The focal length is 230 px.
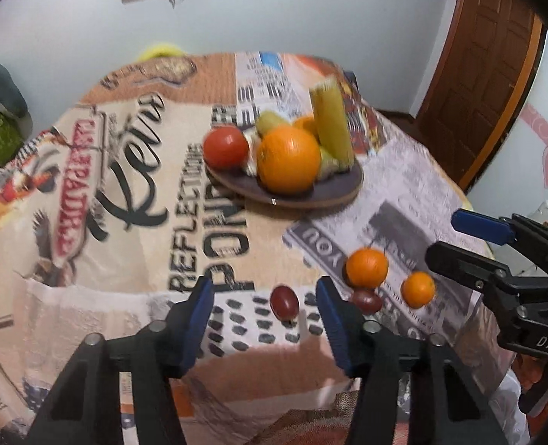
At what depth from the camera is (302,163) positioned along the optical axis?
0.199m

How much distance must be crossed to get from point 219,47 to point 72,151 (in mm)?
1104

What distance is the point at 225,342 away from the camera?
0.148 meters

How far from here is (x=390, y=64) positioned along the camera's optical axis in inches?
52.07

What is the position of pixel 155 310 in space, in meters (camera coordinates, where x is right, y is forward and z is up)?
(-0.090, 0.153, -0.068)

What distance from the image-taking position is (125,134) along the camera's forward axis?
0.249 meters

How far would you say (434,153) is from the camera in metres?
1.662

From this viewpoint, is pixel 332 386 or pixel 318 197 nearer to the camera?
pixel 332 386

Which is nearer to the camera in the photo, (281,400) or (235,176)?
(281,400)

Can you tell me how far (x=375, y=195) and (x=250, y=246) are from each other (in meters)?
0.169

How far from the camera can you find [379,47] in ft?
3.869

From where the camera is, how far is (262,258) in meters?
0.197

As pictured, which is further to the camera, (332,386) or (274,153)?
(274,153)

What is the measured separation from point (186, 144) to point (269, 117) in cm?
11.9

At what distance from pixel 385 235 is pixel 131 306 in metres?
0.254

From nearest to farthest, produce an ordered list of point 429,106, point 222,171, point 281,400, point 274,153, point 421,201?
point 281,400
point 274,153
point 222,171
point 421,201
point 429,106

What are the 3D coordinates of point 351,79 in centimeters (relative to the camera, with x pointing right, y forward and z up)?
(47.9, 117.2, 87.2)

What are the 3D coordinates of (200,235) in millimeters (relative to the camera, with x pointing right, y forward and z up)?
(-66, 202, -12)

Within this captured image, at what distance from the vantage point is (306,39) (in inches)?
41.41

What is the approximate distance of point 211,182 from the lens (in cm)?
24.1

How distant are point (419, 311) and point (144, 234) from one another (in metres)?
0.273

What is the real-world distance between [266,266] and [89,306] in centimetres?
15.9

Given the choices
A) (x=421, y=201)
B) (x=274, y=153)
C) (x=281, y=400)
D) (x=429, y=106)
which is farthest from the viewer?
(x=429, y=106)
